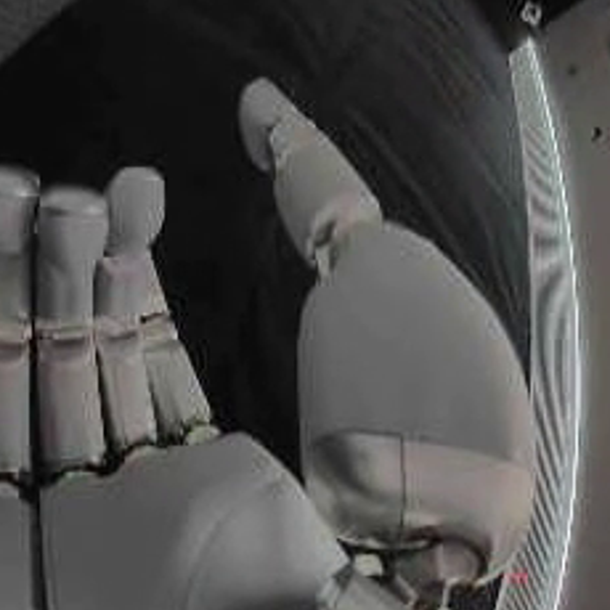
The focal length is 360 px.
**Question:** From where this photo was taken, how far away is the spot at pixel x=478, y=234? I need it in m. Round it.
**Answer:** 1.26

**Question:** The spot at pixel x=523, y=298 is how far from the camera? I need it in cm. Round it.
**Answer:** 147

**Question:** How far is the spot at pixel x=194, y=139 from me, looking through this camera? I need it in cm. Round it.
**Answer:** 60

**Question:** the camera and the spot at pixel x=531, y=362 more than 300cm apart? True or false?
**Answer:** false

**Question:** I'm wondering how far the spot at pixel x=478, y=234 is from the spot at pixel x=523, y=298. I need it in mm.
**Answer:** 431

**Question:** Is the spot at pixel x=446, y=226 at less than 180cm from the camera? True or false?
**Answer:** true

